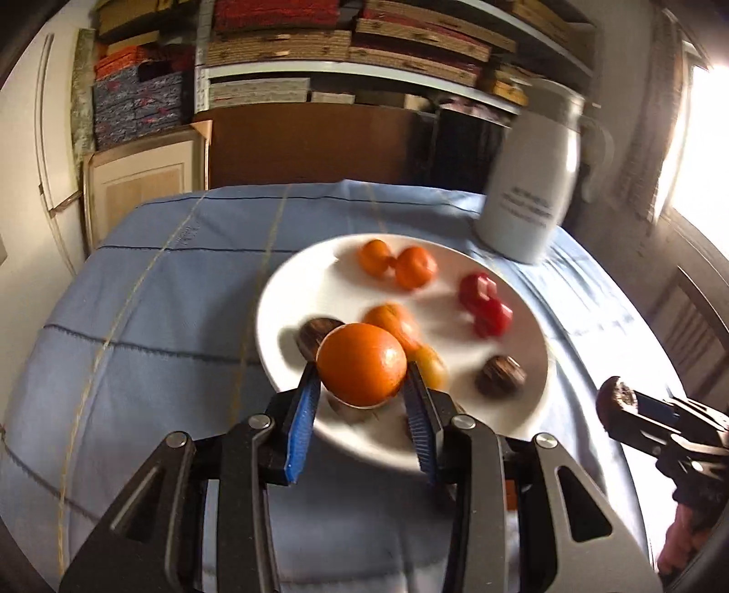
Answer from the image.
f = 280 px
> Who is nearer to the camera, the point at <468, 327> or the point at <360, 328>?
The point at <360, 328>
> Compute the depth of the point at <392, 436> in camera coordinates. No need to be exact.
17 cm
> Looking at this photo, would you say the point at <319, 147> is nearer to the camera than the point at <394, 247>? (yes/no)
No
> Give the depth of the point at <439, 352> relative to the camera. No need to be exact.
24 cm
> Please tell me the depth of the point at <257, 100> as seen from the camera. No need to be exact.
82 cm
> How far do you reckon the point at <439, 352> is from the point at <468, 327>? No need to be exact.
5 cm
